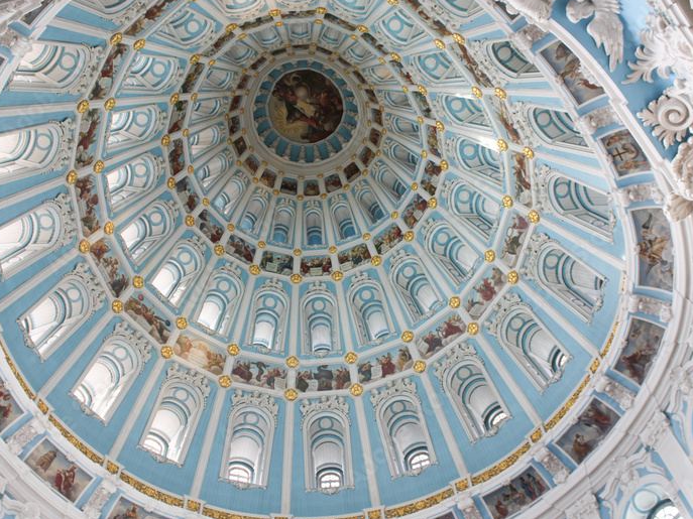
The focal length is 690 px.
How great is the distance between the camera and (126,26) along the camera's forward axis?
21874 millimetres

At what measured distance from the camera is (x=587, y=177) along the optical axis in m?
20.4

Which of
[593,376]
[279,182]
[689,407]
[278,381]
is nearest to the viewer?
[689,407]

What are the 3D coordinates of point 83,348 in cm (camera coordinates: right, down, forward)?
(-914, 308, 2380)

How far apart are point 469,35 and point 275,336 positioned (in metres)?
15.1

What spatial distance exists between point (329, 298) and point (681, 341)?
16021 millimetres

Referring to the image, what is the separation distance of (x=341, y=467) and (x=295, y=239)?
11732 millimetres

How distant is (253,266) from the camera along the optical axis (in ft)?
103

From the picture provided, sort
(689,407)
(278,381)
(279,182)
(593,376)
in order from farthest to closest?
(279,182) > (278,381) > (593,376) > (689,407)

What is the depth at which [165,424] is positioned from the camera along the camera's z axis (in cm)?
2553

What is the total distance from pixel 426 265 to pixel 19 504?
17.8 meters

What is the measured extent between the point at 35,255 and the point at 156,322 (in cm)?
553

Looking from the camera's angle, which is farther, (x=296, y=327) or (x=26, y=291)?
(x=296, y=327)

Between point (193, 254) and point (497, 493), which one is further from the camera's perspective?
point (193, 254)

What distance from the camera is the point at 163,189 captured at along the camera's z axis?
29381 millimetres

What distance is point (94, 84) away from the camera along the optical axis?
22782 millimetres

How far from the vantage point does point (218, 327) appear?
2922 centimetres

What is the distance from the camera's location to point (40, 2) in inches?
326

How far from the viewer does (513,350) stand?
84.5 feet

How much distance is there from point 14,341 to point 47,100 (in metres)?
7.52

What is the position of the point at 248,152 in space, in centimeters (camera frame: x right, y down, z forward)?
(-493, -538, 3472)

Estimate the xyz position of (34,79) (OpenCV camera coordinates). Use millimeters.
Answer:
(-9425, -5458, 20644)

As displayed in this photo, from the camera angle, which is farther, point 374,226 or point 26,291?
point 374,226
